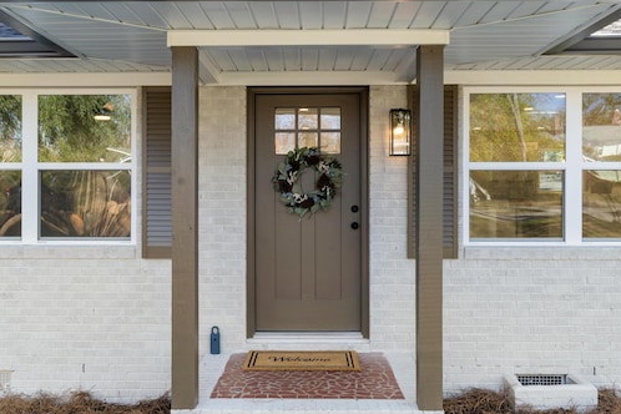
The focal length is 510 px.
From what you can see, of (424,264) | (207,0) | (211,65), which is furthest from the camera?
(211,65)

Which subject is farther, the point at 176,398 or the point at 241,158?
the point at 241,158

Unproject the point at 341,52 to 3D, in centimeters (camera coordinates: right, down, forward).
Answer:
(20, -102, 333)

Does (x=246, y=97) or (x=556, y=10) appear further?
(x=246, y=97)

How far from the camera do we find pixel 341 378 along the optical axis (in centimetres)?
349

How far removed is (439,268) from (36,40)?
2.93 metres

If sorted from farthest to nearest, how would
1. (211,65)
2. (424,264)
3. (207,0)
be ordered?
1. (211,65)
2. (424,264)
3. (207,0)

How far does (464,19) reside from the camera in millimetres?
2778

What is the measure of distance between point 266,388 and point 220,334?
2.95ft

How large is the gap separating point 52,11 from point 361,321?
3.10 meters

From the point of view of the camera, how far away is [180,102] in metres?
2.92

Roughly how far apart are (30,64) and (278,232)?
228 centimetres

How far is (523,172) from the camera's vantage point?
4.15m

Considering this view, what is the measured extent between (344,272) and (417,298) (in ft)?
4.17

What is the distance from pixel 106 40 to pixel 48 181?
1.56 m

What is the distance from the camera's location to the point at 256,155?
4203 mm

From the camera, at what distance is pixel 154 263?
406 cm

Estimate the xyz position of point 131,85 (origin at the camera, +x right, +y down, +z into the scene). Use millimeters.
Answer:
(-1429, -970, 3996)

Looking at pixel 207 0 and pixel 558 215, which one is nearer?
pixel 207 0

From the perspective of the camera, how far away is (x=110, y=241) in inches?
162

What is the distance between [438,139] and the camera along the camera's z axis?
294 cm

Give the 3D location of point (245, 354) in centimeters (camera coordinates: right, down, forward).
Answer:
(-52, 117, 400)

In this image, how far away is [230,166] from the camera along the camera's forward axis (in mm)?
4098
